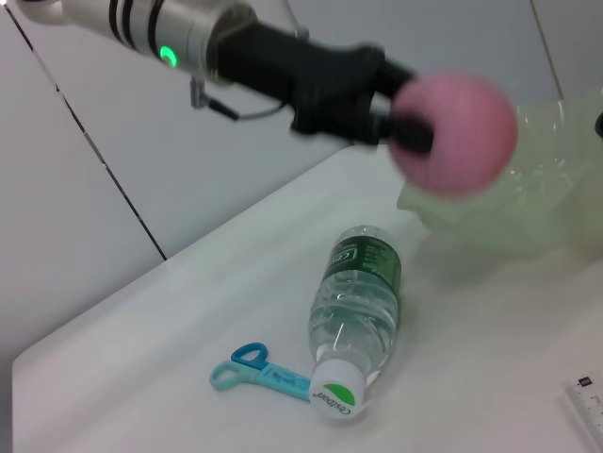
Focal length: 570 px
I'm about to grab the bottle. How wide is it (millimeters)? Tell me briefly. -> 58 mm or so.
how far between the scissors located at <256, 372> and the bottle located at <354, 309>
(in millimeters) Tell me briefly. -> 112 mm or so.
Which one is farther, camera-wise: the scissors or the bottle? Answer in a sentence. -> The scissors are the more distant one.
